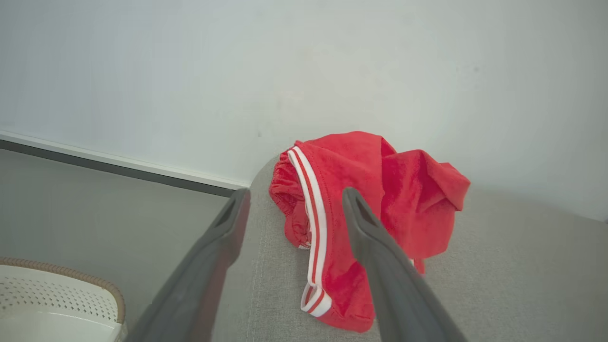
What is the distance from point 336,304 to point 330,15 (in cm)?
44.9

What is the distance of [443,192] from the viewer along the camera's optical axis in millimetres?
188

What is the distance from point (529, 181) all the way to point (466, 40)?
0.44 m

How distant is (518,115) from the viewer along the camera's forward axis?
1.573ft

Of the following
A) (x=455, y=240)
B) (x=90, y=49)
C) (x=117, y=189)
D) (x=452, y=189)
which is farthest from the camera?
(x=117, y=189)

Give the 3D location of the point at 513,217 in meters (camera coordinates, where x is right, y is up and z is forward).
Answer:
(0.398, -0.053, 0.424)

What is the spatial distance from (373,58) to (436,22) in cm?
11.7

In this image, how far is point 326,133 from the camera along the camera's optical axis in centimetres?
54.8

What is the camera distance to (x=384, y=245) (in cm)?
8.0

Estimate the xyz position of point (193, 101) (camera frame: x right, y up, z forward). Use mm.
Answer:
(-250, 197, 515)

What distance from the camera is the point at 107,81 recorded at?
1.618 ft

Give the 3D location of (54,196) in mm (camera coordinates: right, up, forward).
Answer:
(-620, -17, 539)

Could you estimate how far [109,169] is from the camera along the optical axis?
0.63 m

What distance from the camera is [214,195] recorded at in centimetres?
68.8

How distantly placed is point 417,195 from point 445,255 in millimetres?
170

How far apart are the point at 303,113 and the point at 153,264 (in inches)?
19.00

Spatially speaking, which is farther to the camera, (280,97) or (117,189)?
(117,189)

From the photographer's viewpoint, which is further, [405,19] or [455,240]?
[405,19]

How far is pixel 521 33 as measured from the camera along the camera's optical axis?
0.38 meters

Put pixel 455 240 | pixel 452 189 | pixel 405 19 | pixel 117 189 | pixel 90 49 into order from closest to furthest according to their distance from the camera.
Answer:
pixel 452 189 < pixel 455 240 < pixel 405 19 < pixel 90 49 < pixel 117 189

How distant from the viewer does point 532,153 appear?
1.763 feet

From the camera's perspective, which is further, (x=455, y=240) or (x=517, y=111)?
(x=517, y=111)

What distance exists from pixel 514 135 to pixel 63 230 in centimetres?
105.9
